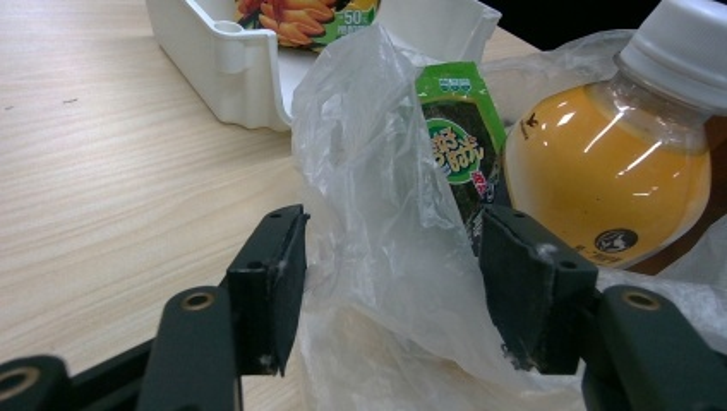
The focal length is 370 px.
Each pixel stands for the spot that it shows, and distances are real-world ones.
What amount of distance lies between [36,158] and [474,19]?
15.43 inches

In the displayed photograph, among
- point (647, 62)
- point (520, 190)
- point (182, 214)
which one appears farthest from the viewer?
point (182, 214)

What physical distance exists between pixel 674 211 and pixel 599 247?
0.020m

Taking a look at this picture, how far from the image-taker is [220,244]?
0.681ft

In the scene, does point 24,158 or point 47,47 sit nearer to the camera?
point 24,158

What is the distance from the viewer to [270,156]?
0.883 ft

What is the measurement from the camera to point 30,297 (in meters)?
0.166

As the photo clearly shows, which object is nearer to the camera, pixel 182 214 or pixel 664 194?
pixel 664 194

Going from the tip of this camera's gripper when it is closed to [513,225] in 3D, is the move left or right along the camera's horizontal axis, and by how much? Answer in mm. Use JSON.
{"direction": "right", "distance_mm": 26}

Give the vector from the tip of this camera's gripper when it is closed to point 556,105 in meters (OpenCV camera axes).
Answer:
(0.051, -0.039, 0.002)

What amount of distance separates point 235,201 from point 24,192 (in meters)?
0.110

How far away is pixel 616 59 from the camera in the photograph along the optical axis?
105 millimetres

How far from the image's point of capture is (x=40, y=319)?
16.1 centimetres

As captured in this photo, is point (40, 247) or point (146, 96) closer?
point (40, 247)

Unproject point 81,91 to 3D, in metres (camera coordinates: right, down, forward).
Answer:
(-0.207, -0.084, 0.270)

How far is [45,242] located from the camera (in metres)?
0.185

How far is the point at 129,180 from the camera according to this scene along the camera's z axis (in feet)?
0.735

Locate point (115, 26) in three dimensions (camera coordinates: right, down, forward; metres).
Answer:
(-0.233, -0.169, 0.346)

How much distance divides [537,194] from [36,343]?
0.203 m

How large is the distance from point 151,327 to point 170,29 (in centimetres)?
23.6

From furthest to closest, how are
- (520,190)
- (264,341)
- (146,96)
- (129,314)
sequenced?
1. (146,96)
2. (129,314)
3. (520,190)
4. (264,341)

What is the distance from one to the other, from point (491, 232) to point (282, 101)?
20.6cm

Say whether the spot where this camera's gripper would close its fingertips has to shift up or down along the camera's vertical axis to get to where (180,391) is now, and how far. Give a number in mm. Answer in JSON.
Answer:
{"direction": "down", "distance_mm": 17}

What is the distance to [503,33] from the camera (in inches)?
23.84

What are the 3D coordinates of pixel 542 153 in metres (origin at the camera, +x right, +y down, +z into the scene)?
(0.054, -0.016, 0.112)

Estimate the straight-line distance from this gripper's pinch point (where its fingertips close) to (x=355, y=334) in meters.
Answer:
0.092

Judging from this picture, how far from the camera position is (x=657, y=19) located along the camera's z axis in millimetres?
93
